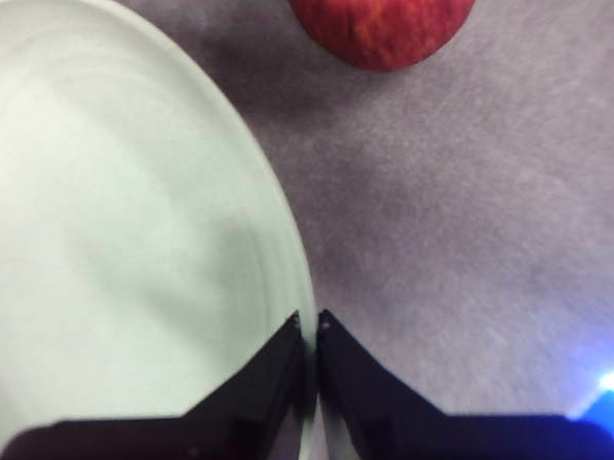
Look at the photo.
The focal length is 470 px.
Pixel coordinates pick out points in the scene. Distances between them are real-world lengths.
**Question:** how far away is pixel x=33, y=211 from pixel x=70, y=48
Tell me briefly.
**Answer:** Best guess: 6.6cm.

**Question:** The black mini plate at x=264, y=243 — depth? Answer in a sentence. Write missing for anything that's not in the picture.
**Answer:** missing

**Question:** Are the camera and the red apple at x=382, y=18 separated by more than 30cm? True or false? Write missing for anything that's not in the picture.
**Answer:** false

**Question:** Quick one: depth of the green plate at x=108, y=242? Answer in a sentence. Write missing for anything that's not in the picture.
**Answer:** The camera is 17.4cm from the green plate at x=108, y=242.

